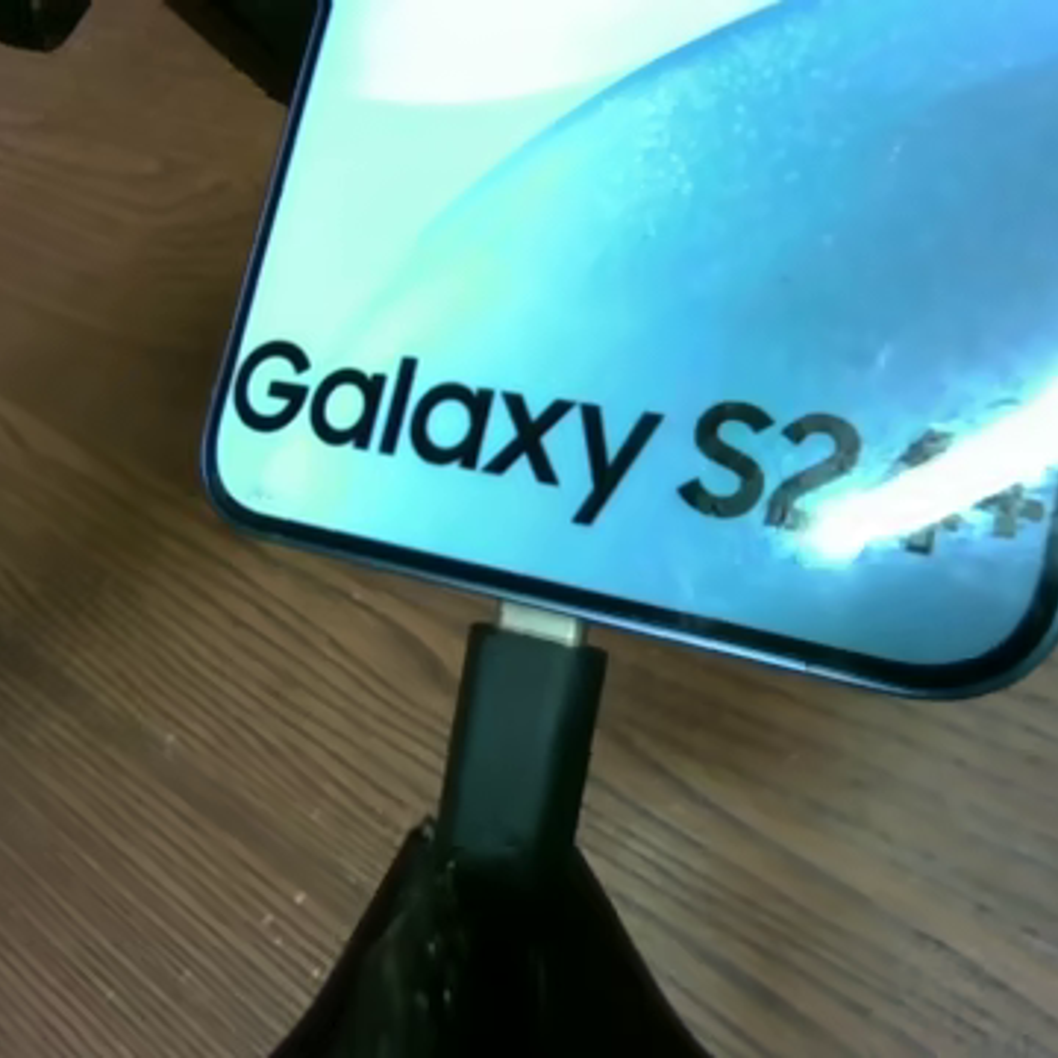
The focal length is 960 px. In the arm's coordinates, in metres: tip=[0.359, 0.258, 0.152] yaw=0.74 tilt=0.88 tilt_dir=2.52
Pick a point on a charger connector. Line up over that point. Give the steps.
Charger connector: at (530, 721)
Spot straight below the gripper: (673, 925)
Offset right in the picture ≈ 0.007 m (measured parallel to the ground, though from here the point appears left of the landing spot)
Offset up in the picture ≈ 0.012 m
Picture right, in the arm's axes = (cos(yaw), sin(yaw)) = (cos(0.74), sin(0.74)) = (0.738, 0.674)
Picture up, in the arm's axes = (-sin(yaw), cos(yaw)) = (-0.674, 0.738)
Move = offset right · picture right + offset up · picture up = 0.007 · (0.738, 0.674) + 0.012 · (-0.674, 0.738) = (-0.003, 0.014) m
Goal = tip + move = (0.359, 0.258) + (-0.003, 0.014) = (0.356, 0.272) m
Distance to move = √((-0.003)² + 0.014²) = 0.014 m
Lined up before moving (within 0.02 m)? 0.014 < 0.02, so yes
